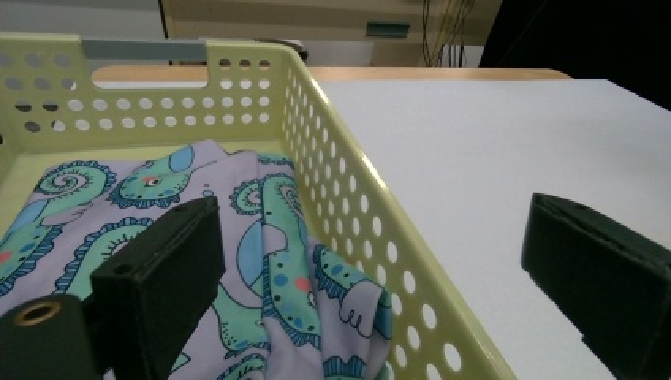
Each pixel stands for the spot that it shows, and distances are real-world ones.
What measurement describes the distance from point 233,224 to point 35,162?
0.177 m

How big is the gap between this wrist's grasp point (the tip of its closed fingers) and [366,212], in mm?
51

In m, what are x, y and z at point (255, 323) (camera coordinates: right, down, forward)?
(-0.035, 0.058, 0.148)

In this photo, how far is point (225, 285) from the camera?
0.531 ft

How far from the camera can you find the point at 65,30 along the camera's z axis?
1.102 metres

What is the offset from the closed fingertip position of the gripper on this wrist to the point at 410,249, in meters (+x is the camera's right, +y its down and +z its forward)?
(0.019, 0.015, 0.020)

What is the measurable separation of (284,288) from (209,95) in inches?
7.25

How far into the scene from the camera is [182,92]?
26.7cm

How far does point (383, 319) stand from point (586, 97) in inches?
22.15

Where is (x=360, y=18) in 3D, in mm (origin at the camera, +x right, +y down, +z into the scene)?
(102, -728, 1447)

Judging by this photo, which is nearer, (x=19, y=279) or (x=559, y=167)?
(x=19, y=279)

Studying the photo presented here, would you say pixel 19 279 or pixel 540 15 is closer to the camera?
pixel 19 279

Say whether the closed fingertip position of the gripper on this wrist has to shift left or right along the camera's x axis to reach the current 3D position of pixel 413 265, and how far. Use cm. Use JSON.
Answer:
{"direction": "right", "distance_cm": 2.0}

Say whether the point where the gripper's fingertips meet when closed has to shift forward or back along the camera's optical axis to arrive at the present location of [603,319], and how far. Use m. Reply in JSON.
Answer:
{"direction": "back", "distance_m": 0.044}

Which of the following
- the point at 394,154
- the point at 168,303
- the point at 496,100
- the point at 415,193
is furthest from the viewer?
the point at 496,100

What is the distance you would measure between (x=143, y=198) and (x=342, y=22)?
143.9 cm

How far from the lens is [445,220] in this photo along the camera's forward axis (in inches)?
10.52

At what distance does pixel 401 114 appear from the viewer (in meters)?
0.393

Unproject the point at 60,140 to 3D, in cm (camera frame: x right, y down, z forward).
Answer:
(-20.6, -3.8, 25.5)

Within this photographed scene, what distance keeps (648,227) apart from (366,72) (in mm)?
389

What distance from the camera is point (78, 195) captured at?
0.215 m

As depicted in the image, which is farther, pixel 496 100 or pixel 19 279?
pixel 496 100

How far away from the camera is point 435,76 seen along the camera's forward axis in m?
0.559

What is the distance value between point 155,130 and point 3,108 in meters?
0.091

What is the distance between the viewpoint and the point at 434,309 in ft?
0.396

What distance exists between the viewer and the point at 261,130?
305 mm

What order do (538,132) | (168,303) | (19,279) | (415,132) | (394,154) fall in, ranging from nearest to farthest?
(168,303), (19,279), (394,154), (415,132), (538,132)
